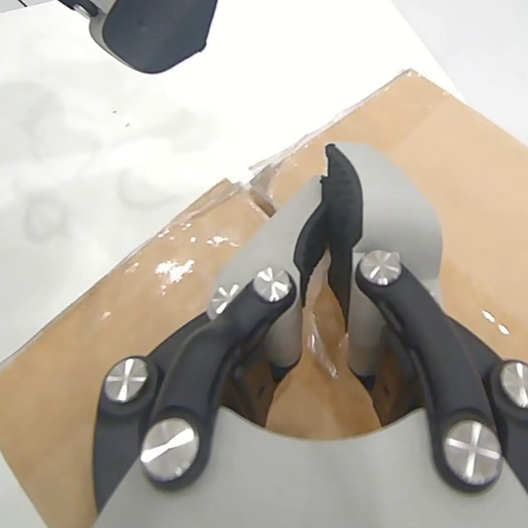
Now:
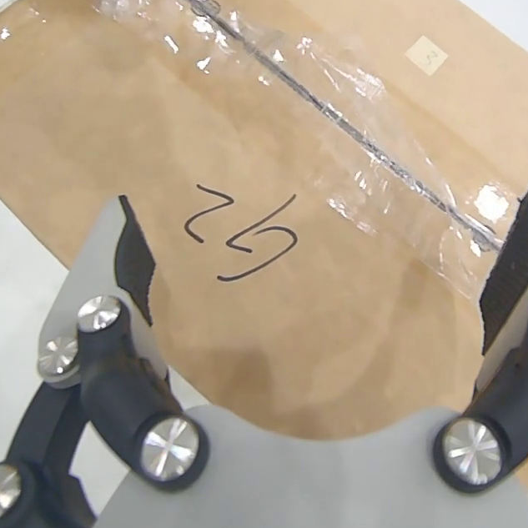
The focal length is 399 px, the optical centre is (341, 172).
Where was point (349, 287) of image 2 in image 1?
out of view
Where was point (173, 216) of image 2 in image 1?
out of view
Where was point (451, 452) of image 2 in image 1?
on the gripper
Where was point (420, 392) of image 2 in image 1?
out of view
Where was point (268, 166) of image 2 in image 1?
out of view
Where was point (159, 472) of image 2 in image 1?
on the gripper
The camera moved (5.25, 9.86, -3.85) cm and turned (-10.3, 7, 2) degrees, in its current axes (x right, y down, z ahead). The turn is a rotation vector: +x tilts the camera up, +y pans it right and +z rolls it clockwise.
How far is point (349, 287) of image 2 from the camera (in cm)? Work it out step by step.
In image 1: out of view, so can't triangulate
Estimated depth ~ 15.5 cm
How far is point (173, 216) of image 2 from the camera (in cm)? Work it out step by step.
In image 1: out of view, so can't triangulate
Estimated depth ~ 15.6 cm
